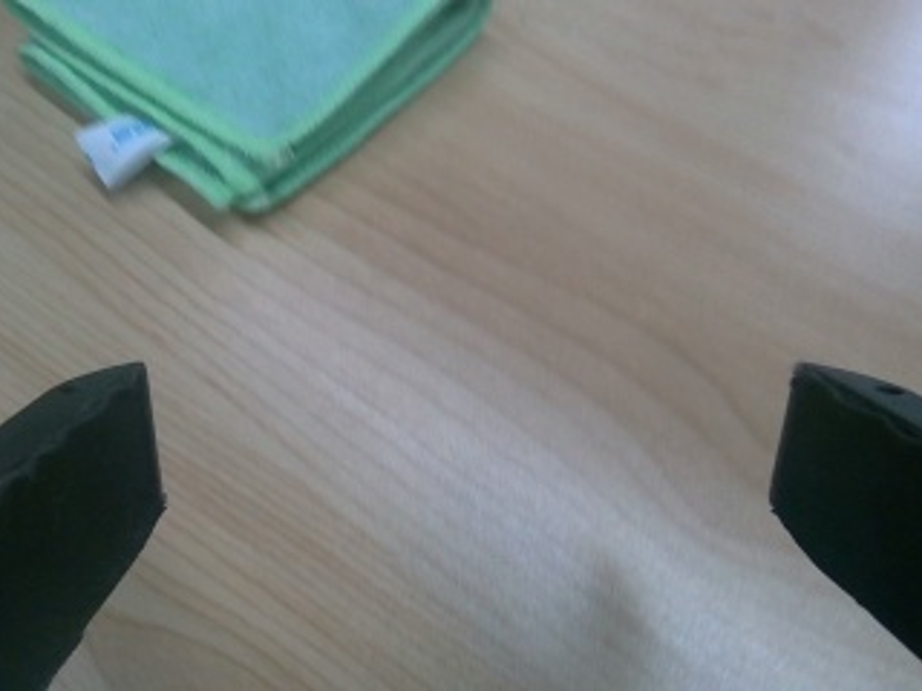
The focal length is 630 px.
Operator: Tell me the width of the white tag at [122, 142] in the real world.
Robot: 2.1 centimetres
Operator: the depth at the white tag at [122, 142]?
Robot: 18.9 centimetres
